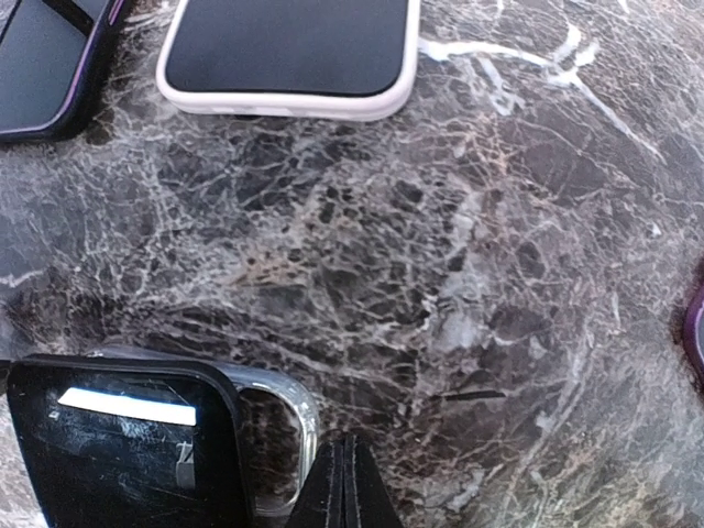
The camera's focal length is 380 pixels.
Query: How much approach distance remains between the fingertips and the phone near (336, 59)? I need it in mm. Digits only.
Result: 42
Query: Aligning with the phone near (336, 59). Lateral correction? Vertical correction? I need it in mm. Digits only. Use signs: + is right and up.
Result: -2, 97
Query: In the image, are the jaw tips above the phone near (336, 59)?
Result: no
